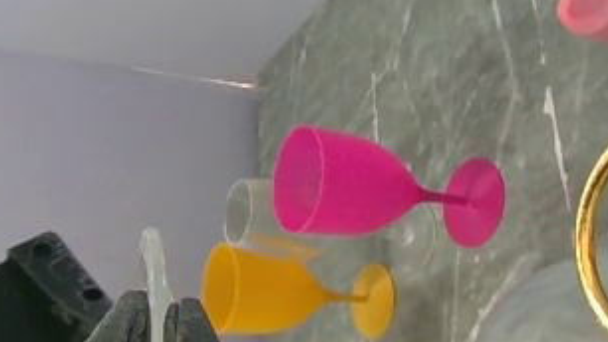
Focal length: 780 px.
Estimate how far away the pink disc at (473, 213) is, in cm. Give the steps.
Actual span ≈ 7.3 cm
Endpoints: (473, 160), (473, 247)
Apparent span = 247 − 160 = 87 px
Depth = focal length × actual span / apparent span = 780 × 7.3 / 87 = 65.4 cm
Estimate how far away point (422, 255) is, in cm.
70.5
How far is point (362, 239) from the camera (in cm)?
80.4
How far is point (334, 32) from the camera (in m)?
0.907
